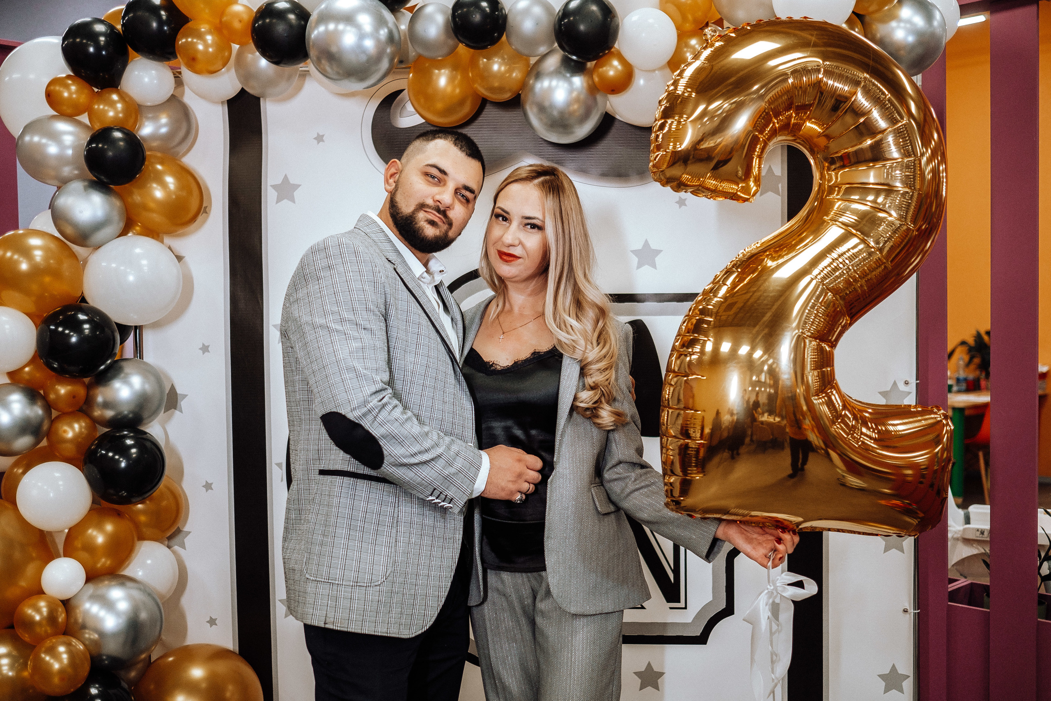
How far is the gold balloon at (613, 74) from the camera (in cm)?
230.0
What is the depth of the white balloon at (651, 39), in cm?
238.0
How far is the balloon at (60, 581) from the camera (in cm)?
219.0
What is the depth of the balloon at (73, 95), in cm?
228.0
